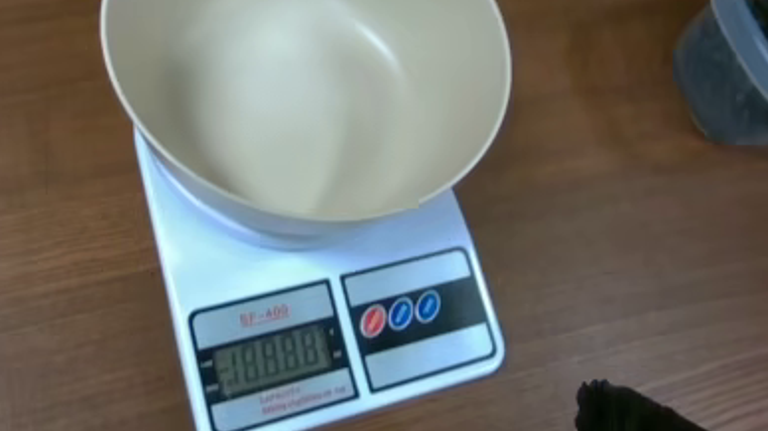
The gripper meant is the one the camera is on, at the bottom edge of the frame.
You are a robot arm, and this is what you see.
range to the blue TARE button located at (431,302) from gripper tips = 22.6 centimeters
